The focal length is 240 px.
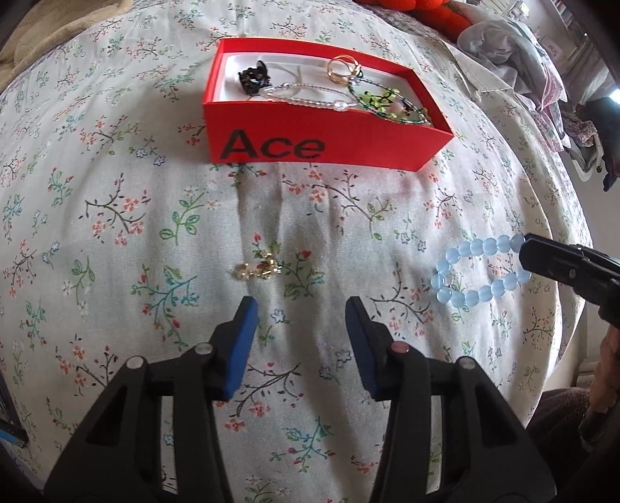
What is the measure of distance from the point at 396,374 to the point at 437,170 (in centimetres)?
20.1

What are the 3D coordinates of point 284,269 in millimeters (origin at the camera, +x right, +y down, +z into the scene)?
(-9, 16, 147)

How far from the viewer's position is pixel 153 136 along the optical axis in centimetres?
15.0

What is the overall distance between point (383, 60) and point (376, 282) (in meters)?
0.193

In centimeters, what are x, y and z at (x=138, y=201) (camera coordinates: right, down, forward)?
(-11.1, -2.9, 13.6)

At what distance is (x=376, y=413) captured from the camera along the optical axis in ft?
0.385

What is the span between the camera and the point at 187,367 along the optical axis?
6.4 centimetres

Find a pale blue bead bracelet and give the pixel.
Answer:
(474, 271)

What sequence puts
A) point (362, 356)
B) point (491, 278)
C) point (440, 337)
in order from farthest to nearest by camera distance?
1. point (491, 278)
2. point (440, 337)
3. point (362, 356)

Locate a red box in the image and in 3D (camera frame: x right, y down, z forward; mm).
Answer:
[329, 149], at (21, -66, 157)

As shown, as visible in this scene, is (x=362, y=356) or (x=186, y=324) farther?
(x=186, y=324)

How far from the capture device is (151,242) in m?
0.131

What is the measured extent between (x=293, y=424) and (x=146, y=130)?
0.775ft

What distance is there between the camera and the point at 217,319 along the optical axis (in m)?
0.129

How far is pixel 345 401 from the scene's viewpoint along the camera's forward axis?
0.121 m

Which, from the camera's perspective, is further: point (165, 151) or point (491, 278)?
point (491, 278)

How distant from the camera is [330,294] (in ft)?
0.463

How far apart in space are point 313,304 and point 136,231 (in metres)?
0.123

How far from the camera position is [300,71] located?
15.8 centimetres
